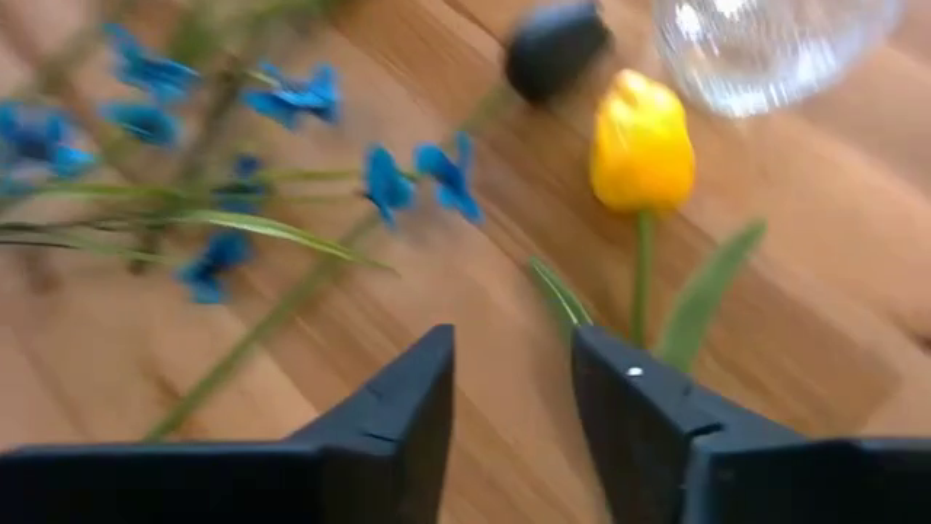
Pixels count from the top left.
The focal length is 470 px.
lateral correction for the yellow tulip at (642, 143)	right
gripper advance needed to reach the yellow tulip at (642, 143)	8cm
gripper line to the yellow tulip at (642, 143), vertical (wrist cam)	up: 4cm
